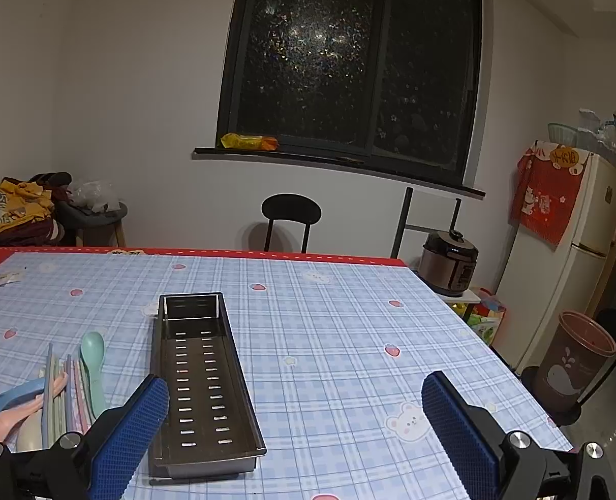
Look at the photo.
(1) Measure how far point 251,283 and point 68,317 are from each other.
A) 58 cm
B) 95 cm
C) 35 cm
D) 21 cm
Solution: C
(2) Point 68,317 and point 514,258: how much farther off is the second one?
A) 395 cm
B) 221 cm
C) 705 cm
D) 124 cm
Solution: D
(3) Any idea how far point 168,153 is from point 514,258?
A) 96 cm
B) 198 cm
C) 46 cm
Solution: B
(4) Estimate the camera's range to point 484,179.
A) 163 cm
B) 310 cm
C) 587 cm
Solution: A
